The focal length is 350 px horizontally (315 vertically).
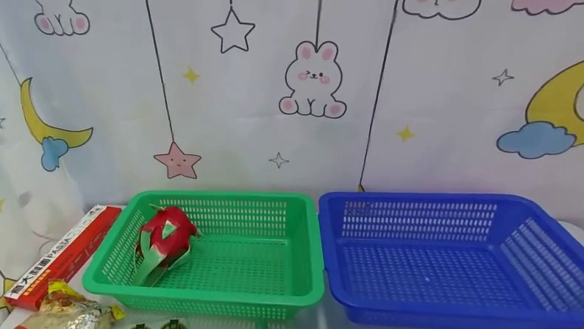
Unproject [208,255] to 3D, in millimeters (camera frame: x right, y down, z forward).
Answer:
(-157, 192, 627)

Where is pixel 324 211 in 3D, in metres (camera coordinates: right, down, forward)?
(0.055, 0.090, 0.616)

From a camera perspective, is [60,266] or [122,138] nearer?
[60,266]

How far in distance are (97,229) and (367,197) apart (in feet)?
1.77

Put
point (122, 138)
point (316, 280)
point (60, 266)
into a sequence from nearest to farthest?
point (316, 280) < point (60, 266) < point (122, 138)

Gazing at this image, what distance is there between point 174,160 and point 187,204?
11.3 cm

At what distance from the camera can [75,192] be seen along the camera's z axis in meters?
0.72

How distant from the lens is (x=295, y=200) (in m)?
0.65

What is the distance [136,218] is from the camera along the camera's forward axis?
0.61 meters

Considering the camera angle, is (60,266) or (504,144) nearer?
(60,266)

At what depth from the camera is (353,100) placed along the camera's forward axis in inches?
25.46

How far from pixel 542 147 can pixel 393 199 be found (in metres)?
0.26

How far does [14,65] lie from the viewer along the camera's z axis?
0.56m

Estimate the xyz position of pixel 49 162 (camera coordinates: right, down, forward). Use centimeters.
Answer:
(-48.1, -0.7, 61.9)

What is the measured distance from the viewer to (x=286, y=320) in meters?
0.52

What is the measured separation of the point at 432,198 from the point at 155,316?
522mm

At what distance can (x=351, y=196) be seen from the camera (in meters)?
0.66

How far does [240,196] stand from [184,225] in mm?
122

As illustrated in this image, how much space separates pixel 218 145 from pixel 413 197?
0.38 meters

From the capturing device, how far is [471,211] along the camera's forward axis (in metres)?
0.68

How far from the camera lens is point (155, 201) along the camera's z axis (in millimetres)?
634

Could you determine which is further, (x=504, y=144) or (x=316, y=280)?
(x=504, y=144)

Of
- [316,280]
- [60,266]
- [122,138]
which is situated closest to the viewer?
[316,280]
